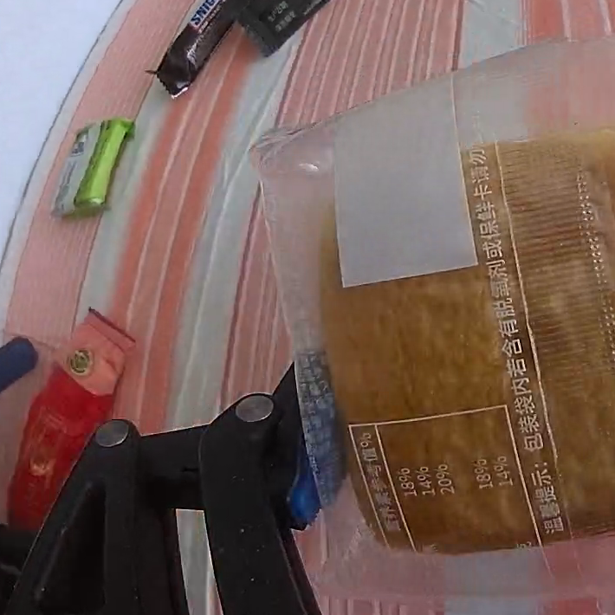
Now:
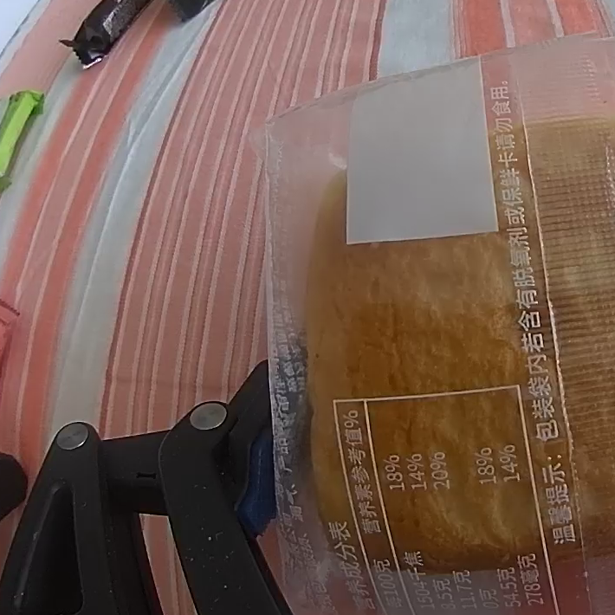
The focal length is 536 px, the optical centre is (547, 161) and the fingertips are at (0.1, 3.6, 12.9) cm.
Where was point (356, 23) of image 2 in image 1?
[432, 72]
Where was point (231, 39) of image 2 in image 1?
[315, 80]
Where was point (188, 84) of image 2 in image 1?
[277, 123]
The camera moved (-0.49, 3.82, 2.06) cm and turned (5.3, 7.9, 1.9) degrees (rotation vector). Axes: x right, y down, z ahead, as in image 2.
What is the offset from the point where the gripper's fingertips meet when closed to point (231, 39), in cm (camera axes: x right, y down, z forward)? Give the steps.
Same point in image 1: (315, 80)
Lens distortion: too large to triangulate
Depth by eye ≈ 19.0 cm
Right of the camera ≈ -13.1 cm
Down from the camera ≈ -5.1 cm
From the fingertips = (right, down, depth) − fingertips = (-13.1, -5.1, 19.0) − (0.1, 3.6, 12.9) = (-13.2, -8.7, 6.1) cm
Between the fingers? no
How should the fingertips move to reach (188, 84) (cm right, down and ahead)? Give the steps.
Same point in image 1: (277, 123)
Lens distortion: too large to triangulate
Depth by eye ≈ 17.5 cm
Right of the camera ≈ -14.1 cm
Down from the camera ≈ -3.0 cm
From the fingertips = (right, down, depth) − fingertips = (-14.1, -3.0, 17.5) − (0.1, 3.6, 12.9) = (-14.2, -6.6, 4.6) cm
Between the fingers? no
